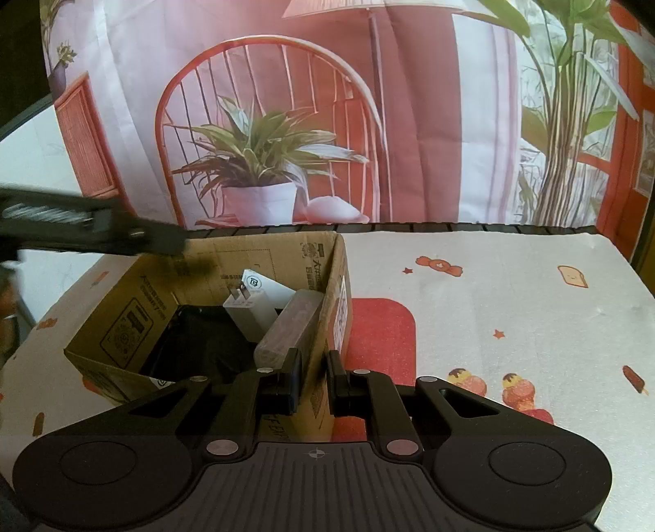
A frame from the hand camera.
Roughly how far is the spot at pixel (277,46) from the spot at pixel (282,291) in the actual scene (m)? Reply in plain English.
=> Close to 0.349 m.
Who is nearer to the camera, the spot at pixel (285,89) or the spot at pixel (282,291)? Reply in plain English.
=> The spot at pixel (282,291) is closer to the camera.
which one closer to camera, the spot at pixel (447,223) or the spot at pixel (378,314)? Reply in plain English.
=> The spot at pixel (378,314), by the look of it.
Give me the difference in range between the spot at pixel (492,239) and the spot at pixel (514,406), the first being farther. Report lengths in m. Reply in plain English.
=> by 0.192 m
